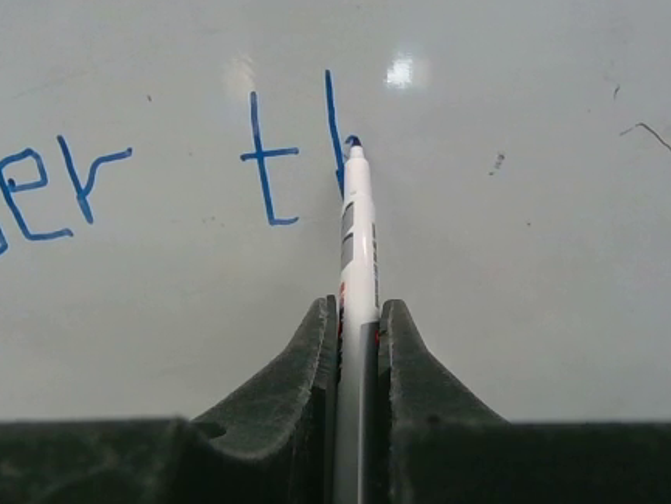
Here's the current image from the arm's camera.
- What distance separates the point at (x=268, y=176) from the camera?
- about 20.8 centimetres
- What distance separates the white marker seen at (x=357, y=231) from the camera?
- about 16.1 centimetres
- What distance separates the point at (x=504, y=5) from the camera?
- about 18.1 centimetres
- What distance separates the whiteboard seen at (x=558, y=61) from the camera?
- about 18.9 centimetres
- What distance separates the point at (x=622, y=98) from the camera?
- about 19.5 centimetres
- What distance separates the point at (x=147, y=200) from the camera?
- about 21.2 centimetres
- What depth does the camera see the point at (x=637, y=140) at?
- about 20.2 centimetres
